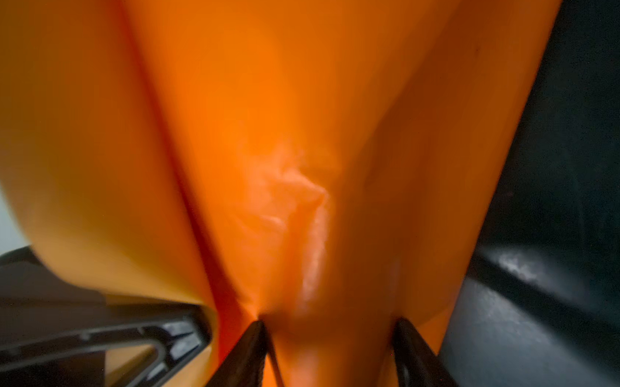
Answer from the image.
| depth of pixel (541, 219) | 79 mm |
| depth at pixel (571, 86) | 68 mm |
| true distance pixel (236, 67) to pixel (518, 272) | 114 mm |
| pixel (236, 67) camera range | 56 mm |
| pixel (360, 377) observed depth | 81 mm |
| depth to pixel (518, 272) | 88 mm |
